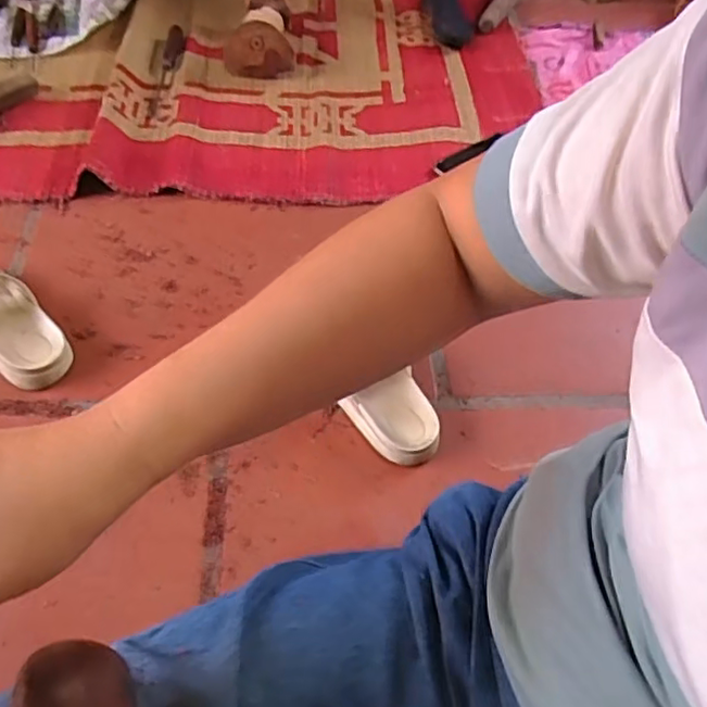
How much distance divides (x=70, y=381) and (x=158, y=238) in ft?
0.766

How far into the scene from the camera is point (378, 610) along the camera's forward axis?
1.301 feet

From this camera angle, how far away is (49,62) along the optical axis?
103.2 cm

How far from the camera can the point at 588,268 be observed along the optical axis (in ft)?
0.877

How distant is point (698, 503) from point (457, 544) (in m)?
0.218

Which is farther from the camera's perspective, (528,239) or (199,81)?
(199,81)

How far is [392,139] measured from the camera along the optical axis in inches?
40.11

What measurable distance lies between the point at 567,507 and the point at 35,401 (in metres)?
0.552

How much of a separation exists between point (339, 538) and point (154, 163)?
23.87 inches

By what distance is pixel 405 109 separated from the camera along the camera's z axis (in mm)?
1074

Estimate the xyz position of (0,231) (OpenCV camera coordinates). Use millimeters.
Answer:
(-447, -154, 832)

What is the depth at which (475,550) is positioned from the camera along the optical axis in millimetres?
421

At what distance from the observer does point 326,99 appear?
1063 millimetres

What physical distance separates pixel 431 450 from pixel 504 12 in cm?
94.5

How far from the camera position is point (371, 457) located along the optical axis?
26.64 inches

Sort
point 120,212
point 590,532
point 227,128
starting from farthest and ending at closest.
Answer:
point 227,128
point 120,212
point 590,532

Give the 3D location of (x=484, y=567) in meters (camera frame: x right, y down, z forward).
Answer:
(0.081, 0.133, 0.410)

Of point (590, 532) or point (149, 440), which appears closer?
point (149, 440)

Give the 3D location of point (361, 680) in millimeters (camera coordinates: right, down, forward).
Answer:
(4, 184, 371)

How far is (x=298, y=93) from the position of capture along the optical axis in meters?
1.078

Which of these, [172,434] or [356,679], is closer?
[172,434]

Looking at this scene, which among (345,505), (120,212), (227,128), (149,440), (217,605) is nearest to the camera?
(149,440)

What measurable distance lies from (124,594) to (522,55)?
3.546 feet
